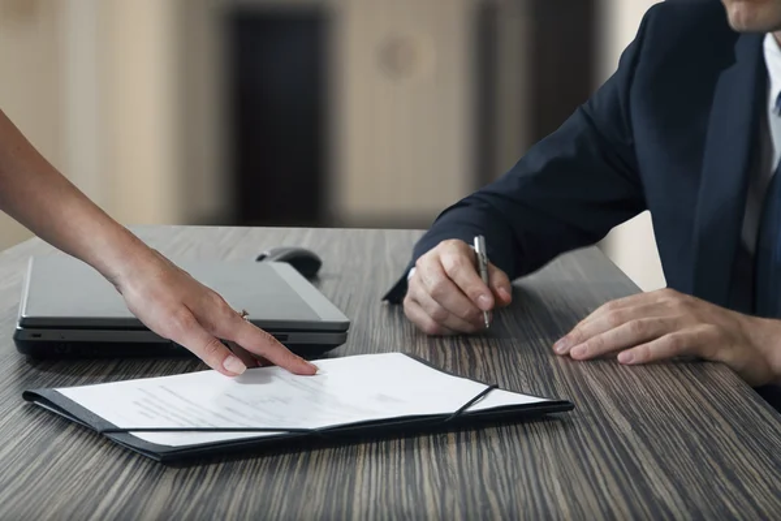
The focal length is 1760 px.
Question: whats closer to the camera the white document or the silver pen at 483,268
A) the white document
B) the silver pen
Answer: A

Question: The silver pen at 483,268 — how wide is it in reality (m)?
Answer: 0.01 metres

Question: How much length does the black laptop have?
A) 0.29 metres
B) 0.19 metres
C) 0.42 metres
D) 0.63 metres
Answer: A

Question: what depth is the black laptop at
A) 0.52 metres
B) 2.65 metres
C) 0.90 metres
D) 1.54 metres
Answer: D

